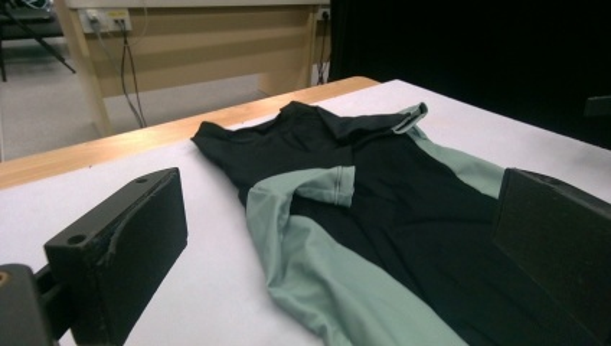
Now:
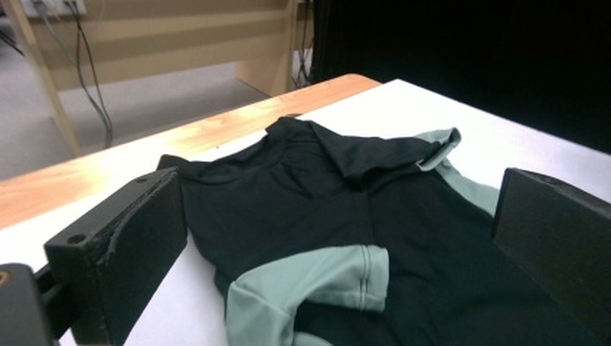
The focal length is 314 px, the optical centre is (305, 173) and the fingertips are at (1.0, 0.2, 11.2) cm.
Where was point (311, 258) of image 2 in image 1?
[304, 173]
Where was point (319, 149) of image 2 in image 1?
[320, 124]
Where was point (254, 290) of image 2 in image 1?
[265, 189]
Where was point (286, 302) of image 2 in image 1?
[284, 190]
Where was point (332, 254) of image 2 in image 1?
[318, 171]
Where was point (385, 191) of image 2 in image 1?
[366, 147]
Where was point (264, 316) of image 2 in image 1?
[270, 200]
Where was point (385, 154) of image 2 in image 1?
[369, 123]
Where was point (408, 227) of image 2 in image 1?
[382, 172]
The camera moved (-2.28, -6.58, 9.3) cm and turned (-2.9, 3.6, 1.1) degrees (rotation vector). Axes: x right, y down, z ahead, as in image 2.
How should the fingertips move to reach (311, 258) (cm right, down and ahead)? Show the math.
Match in image 1: (304, 173)
Lens distortion: small
Without the rotation = (304, 173) rotated by (2.9, -3.6, -1.1) degrees = (284, 157)
Parallax in y = 157 - 258 = -101 px
Pixels from centre = 157 - 173 = -16 px
Depth = (focal length × move down - pixels from centre × move ahead) / parallax = (314 × (-6.58) - (-16) × 9.3) / (-101) = (-2066.12 - (-148.8)) / (-101) = -1917.32 / (-101) = 19.0 cm
Right of the camera = (x - centre x) × depth / focal length = (311 - 305) × 19.0 / 314 = 0.4 cm
Down from the camera = (y - centre y) × depth / focal length = (258 - 173) × 19.0 / 314 = 5.1 cm
Offset = (right, down, depth) - fingertips = (0.4, 5.1, 19.0) - (1.0, 0.2, 11.2) = (-0.6, 4.9, 7.8) cm
Is that point where the fingertips would close? no
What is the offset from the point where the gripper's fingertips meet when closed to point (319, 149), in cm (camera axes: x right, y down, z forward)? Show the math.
Match in image 1: (320, 124)
Lens distortion: small
Without the rotation = (320, 124) rotated by (2.9, -3.6, -1.1) degrees = (299, 108)
Parallax in y = 108 - 149 = -41 px
Pixels from centre = 108 - 173 = -65 px
Depth = (focal length × move down - pixels from centre × move ahead) / parallax = (314 × (-6.58) - (-65) × 9.3) / (-41) = (-2066.12 - (-604.5)) / (-41) = -1461.62 / (-41) = 35.6 cm
Right of the camera = (x - centre x) × depth / focal length = (319 - 305) × 35.6 / 314 = 1.6 cm
Down from the camera = (y - centre y) × depth / focal length = (149 - 173) × 35.6 / 314 = -2.7 cm
Offset = (right, down, depth) - fingertips = (1.6, -2.7, 35.6) - (1.0, 0.2, 11.2) = (0.6, -2.9, 24.4) cm
Is that point where the fingertips would close? no
